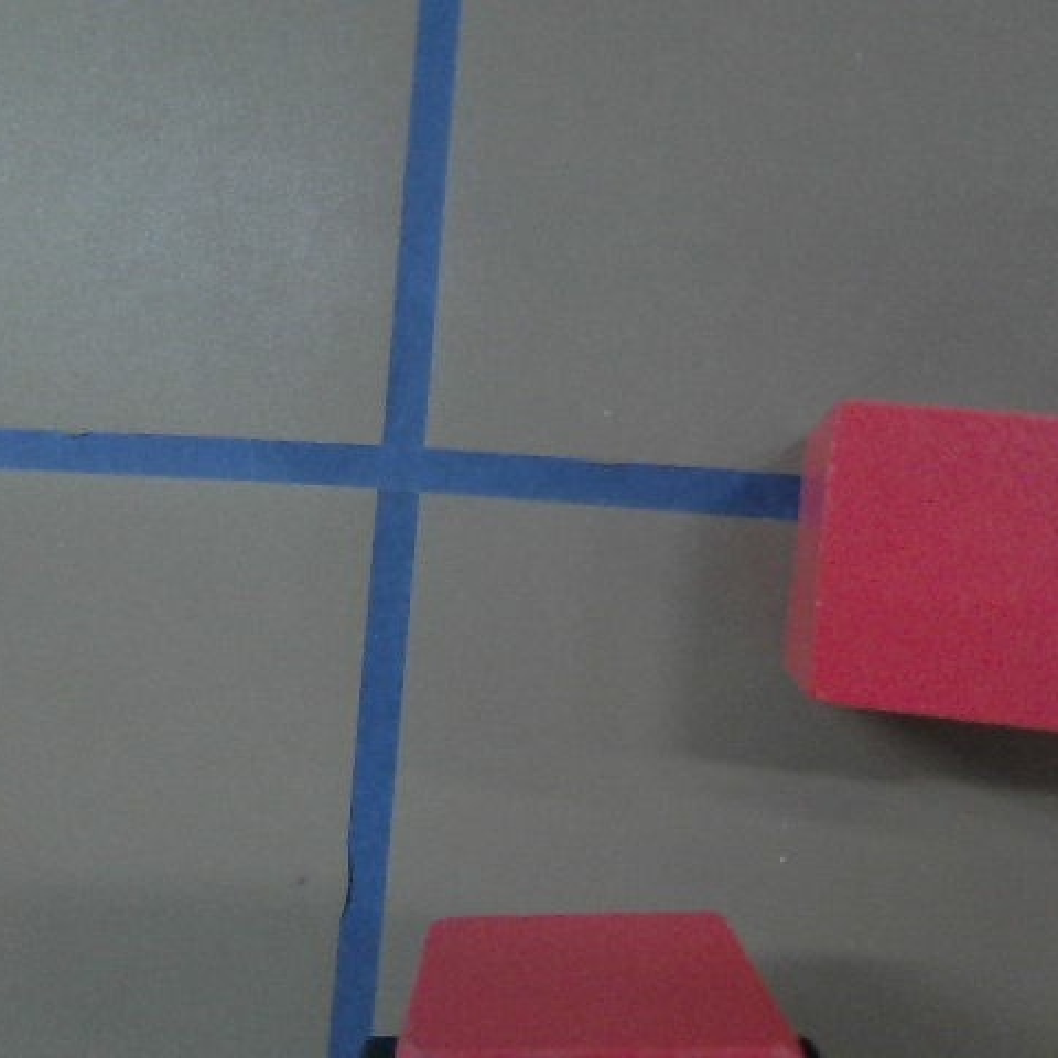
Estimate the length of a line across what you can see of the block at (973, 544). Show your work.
Physical size ~ 5.0 cm
Opposite edges: (956, 719), (987, 412)
Apparent size = sqrt((987 - 956)**2 + (719 - 412)**2) = 309 px
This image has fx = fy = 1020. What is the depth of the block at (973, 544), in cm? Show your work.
Distance = focal length * physical size / apparent size = 1020 * 5.0 / 309 = 16.5 cm
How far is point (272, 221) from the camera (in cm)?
24.2
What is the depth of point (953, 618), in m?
0.167
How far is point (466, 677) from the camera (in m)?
0.232
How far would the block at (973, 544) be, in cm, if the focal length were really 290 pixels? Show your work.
Distance = focal length * physical size / apparent size = 290 * 5.0 / 309 = 4.7 cm
